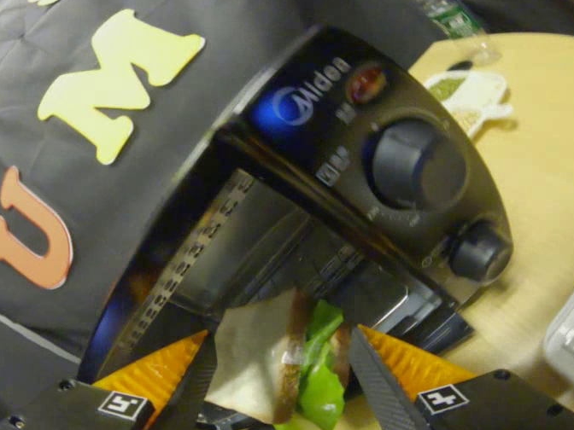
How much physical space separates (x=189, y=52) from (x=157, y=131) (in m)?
0.18

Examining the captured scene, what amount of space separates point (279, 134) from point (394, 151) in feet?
0.11

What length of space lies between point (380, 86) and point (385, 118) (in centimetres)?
1.2

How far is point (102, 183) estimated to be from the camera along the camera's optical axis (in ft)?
1.47

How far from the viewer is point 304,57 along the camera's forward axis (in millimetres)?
63

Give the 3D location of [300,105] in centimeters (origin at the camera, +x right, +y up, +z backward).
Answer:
(0.4, 3.3, -6.8)

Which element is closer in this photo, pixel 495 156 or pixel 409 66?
pixel 495 156

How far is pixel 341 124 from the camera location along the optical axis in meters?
0.07

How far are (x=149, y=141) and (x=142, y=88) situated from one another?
0.403ft

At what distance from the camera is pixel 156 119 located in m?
0.43

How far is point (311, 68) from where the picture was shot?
6.5 cm

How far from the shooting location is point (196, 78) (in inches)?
16.44

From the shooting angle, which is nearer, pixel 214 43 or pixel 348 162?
pixel 348 162

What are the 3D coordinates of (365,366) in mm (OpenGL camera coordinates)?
(38, -81, -108)

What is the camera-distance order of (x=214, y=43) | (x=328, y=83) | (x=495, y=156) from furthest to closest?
(x=214, y=43) > (x=495, y=156) > (x=328, y=83)

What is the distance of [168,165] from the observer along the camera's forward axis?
0.46 meters

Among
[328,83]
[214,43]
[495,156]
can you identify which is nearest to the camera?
[328,83]

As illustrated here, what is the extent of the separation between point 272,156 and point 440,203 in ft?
0.17

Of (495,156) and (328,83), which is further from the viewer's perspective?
(495,156)

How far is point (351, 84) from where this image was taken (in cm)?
6.9

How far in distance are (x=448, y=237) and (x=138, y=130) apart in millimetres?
513

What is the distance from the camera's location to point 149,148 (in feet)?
1.47

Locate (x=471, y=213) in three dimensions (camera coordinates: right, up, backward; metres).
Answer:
(0.080, 0.002, -0.099)
